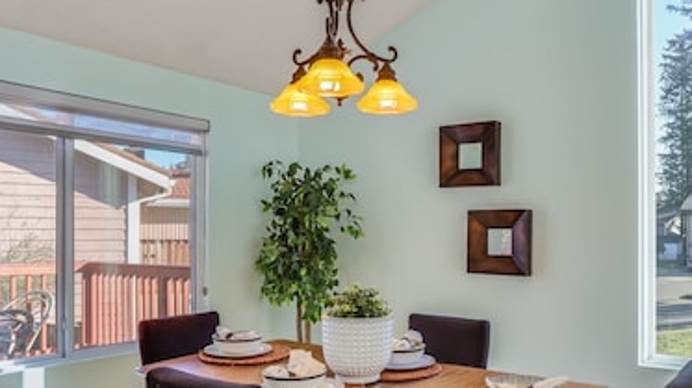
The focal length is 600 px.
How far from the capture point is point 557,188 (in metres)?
3.34

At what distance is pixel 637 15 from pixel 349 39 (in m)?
1.78

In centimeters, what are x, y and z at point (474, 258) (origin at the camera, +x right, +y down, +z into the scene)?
(78, 40, 359)

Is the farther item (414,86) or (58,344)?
(414,86)

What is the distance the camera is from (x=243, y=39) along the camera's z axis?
3774mm

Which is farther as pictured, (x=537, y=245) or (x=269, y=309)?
(x=269, y=309)

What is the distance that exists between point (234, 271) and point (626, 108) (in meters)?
2.64

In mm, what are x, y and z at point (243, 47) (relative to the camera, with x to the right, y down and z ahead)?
(-607, -881, 3837)

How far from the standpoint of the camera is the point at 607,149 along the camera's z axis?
318 centimetres

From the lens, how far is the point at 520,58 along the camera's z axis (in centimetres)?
353

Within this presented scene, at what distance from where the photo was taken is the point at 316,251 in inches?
158

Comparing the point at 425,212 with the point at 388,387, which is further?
the point at 425,212

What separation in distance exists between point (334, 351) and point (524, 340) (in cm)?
187

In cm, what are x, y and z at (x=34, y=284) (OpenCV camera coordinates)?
(-161, 48, 328)

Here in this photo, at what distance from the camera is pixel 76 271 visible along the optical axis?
3438mm

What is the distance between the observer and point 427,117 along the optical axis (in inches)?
153

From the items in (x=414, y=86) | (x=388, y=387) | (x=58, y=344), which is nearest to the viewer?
(x=388, y=387)

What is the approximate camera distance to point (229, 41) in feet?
12.3

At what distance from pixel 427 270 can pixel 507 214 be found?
68 centimetres

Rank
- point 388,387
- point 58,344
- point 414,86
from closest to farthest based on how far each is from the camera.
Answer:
point 388,387 < point 58,344 < point 414,86

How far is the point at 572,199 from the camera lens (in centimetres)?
329

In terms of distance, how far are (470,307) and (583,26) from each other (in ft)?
5.69

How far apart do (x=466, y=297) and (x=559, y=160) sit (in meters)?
1.00
